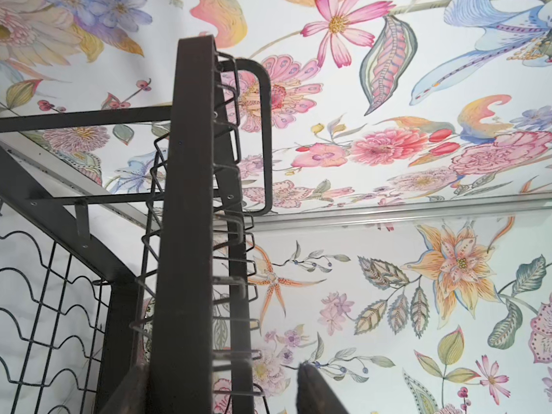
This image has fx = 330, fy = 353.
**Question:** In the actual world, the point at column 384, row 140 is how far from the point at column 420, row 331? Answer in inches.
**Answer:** 19.1

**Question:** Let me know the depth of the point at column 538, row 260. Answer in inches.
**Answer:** 33.6

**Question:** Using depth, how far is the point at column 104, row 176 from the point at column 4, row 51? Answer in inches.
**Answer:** 11.7

